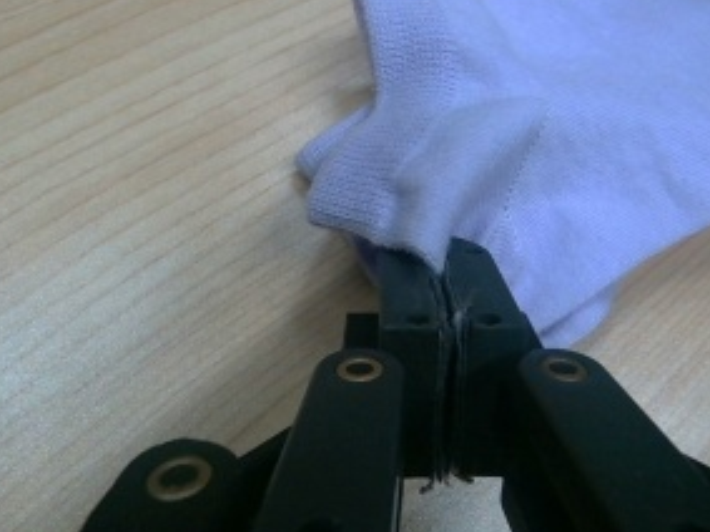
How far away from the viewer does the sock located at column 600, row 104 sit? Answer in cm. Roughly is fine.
The sock located at column 600, row 104 sits 11 centimetres from the camera.
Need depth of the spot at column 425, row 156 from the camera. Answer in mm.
Seen from the camera, the spot at column 425, row 156 lies at a depth of 95 millimetres.
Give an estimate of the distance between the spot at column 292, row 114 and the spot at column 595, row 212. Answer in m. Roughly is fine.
The distance from the spot at column 292, row 114 to the spot at column 595, row 212 is 0.07 metres.
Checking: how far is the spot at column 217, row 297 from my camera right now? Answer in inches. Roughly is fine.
From the viewpoint of this photo, the spot at column 217, row 297 is 5 inches away.
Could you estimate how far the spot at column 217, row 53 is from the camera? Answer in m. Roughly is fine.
From the viewpoint of this photo, the spot at column 217, row 53 is 0.14 metres away.
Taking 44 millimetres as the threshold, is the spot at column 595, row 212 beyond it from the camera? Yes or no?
Yes
